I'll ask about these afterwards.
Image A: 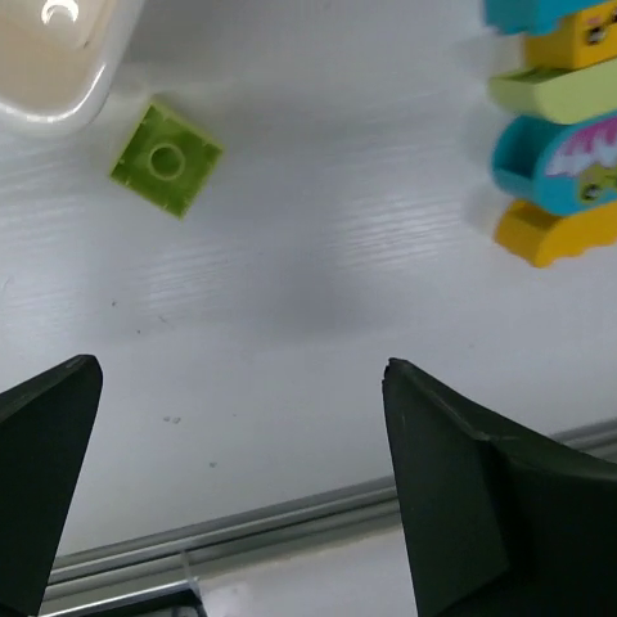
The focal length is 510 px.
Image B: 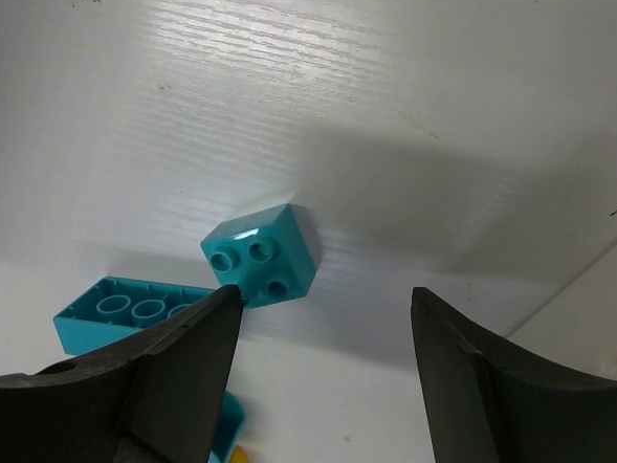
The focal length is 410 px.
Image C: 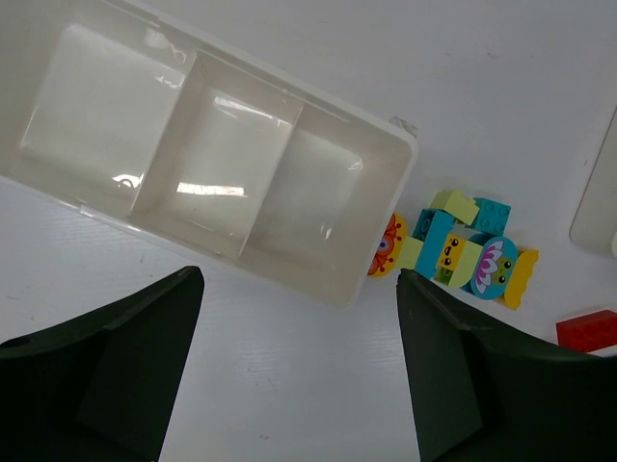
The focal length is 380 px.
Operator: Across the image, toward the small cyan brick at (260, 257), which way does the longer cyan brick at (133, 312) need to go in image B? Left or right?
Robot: Right
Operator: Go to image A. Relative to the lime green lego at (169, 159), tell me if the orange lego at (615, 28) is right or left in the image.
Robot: Right
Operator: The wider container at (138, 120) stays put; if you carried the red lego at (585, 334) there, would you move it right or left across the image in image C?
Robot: Left
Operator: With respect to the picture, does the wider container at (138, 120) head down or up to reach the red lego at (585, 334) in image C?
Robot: Down
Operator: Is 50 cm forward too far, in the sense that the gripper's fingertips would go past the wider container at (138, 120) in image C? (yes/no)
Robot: Yes
